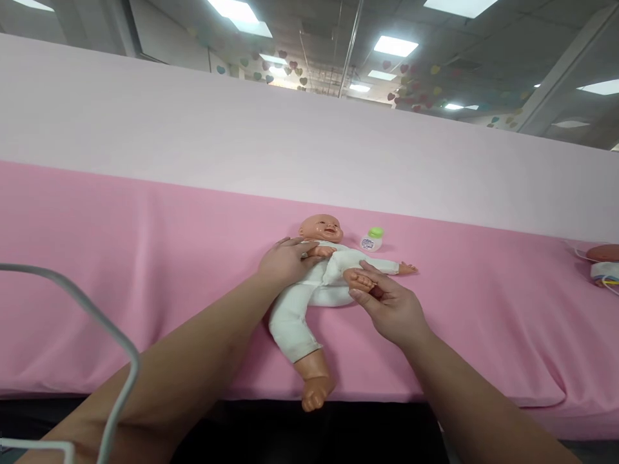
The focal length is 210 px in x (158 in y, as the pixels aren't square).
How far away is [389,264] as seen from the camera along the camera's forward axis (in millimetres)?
488

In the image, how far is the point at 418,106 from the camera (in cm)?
176.9

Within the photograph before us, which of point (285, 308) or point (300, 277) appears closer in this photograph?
point (285, 308)

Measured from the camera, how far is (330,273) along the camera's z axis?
0.386m

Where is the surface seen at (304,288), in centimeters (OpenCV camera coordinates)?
(-0.8, 13.2, 36.3)

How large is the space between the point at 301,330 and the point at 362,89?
5891 mm

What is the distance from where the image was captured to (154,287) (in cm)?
40.2

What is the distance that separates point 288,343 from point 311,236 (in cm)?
29.5

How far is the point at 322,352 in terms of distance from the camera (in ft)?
0.947

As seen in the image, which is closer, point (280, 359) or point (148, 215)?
point (280, 359)

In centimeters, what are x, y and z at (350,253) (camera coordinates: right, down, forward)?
(7.8, 5.2, 37.8)

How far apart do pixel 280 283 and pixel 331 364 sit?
172 mm

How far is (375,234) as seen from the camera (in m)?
0.557

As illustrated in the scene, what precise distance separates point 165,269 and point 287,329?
309 millimetres

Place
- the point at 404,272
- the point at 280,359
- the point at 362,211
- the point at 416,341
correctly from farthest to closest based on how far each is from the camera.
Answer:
the point at 362,211 → the point at 404,272 → the point at 280,359 → the point at 416,341

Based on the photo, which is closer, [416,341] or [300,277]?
[416,341]

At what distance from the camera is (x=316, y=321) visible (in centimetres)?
37.0

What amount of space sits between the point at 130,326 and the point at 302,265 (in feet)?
0.928

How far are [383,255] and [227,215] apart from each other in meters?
0.512

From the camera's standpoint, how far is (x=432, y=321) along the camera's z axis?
37.9 centimetres

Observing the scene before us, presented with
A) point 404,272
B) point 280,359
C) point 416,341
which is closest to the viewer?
point 416,341

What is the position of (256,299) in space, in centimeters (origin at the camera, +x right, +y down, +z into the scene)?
(-8.0, 13.6, 32.0)

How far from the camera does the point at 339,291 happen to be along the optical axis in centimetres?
38.3
